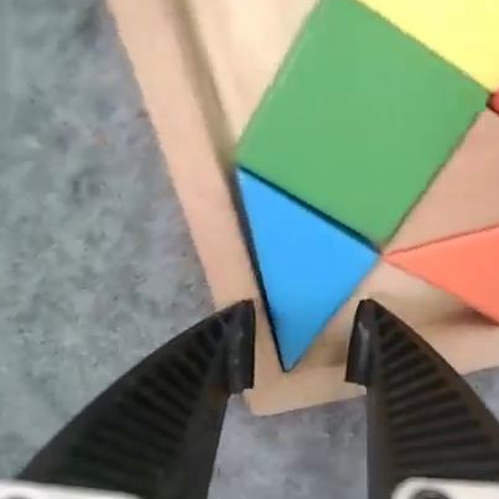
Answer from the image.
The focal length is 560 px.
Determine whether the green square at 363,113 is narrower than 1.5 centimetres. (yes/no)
No.
